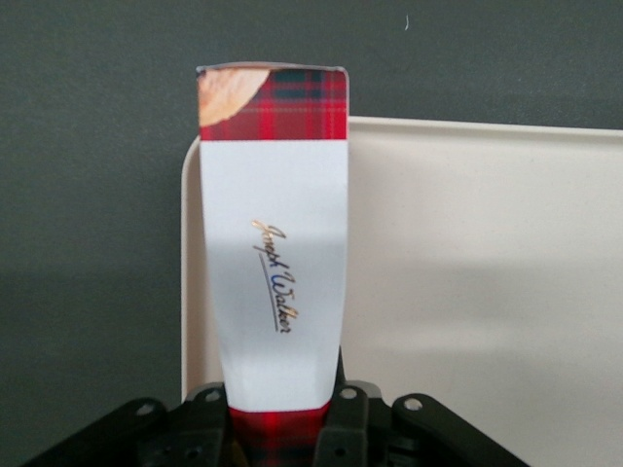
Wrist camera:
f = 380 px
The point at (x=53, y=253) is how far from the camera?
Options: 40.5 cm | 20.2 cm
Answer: 20.2 cm
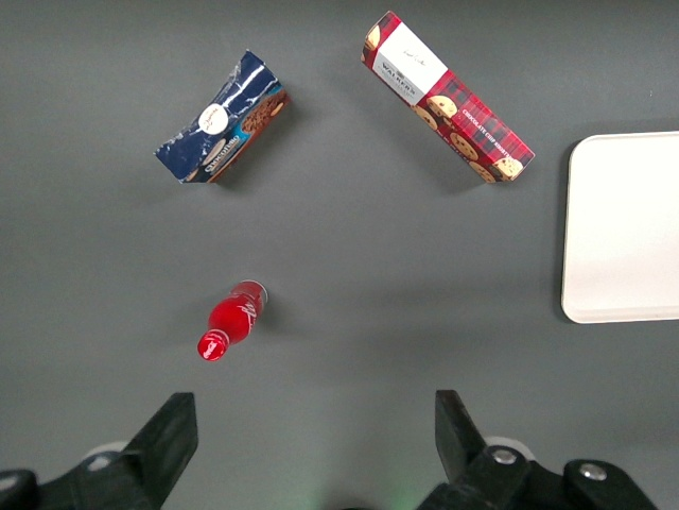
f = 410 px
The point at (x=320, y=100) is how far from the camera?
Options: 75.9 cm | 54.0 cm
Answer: 54.0 cm
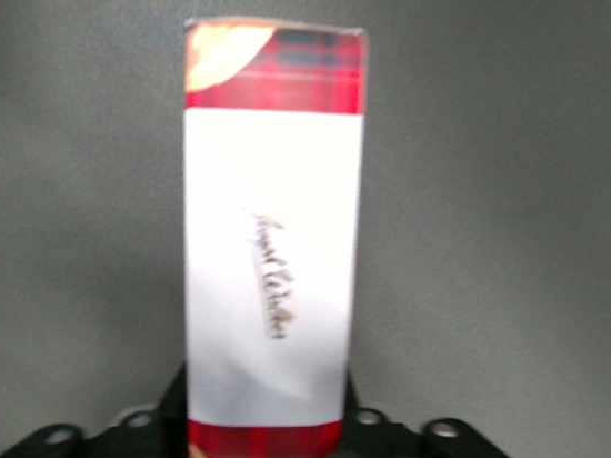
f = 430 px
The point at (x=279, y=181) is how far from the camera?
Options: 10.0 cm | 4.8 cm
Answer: 10.0 cm
